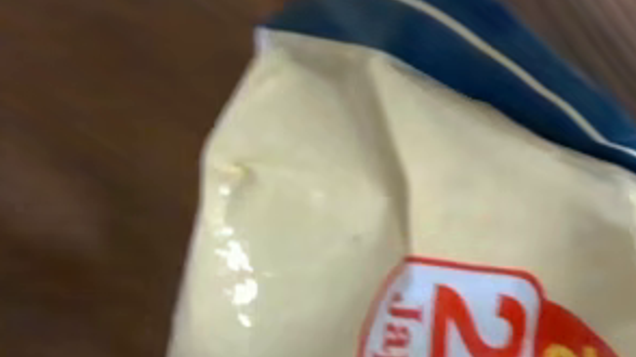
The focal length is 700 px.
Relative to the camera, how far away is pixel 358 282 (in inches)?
3.75

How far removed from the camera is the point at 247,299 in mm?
94

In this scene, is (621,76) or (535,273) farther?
(621,76)

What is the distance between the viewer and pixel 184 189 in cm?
11.3

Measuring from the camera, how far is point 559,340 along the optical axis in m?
0.096

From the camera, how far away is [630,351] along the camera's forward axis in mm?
96

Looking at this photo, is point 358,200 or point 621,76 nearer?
point 358,200

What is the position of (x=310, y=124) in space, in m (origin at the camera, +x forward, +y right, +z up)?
(0.102, -0.001, 0.008)

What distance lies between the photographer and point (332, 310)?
94mm

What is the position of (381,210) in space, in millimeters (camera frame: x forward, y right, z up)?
(98, 9, -5)

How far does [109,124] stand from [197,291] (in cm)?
3.0

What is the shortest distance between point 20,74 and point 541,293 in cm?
7.9

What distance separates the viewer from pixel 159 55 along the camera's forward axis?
4.29 inches

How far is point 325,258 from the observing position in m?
0.096

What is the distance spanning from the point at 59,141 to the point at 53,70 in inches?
0.40

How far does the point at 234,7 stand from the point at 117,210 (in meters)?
0.036

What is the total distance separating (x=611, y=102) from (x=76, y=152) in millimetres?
104

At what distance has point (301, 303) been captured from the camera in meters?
0.095

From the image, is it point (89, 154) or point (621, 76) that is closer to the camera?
point (89, 154)

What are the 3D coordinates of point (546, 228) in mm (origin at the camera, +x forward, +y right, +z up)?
(102, 34, -7)

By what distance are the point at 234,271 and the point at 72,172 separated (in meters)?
0.030
